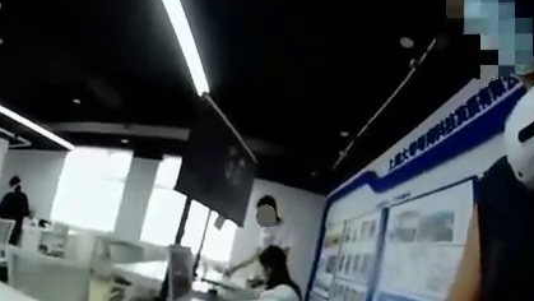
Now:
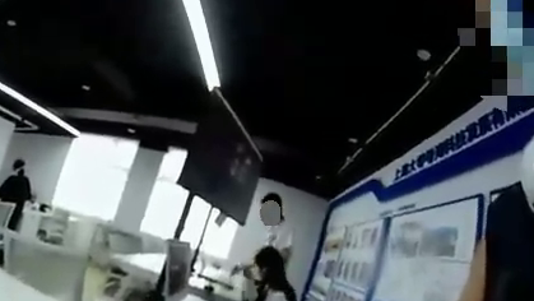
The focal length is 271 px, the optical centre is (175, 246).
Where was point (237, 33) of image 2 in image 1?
[223, 37]
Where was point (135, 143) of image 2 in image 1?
[129, 153]
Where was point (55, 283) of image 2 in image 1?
[60, 296]
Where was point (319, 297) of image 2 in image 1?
[323, 294]
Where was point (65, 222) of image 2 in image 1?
[65, 236]
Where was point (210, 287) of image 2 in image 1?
[214, 290]
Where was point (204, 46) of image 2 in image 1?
[190, 53]
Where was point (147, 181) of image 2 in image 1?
[143, 190]
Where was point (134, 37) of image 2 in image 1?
[121, 48]
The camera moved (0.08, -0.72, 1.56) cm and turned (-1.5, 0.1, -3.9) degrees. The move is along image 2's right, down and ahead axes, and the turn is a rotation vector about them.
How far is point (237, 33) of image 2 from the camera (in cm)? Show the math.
Same point in image 1: (223, 37)
Lens distortion: too large to triangulate
Estimated depth: about 177.5 cm
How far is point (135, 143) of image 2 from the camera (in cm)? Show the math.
Same point in image 1: (129, 153)
Lens distortion: too large to triangulate
Estimated depth: about 512.3 cm
